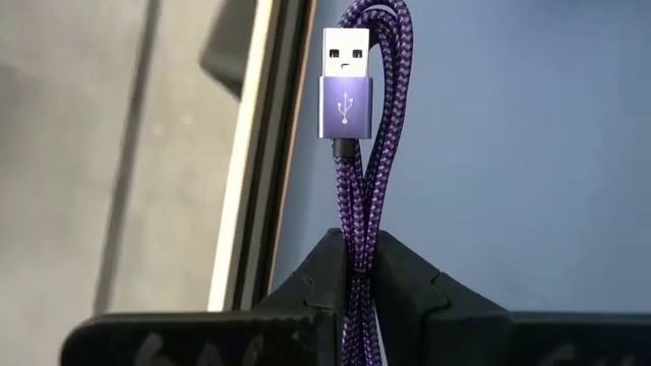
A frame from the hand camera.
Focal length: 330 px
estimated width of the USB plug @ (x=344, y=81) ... 1.5 cm
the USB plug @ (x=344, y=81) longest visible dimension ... 3.1 cm
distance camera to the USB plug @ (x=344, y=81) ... 9.4 cm
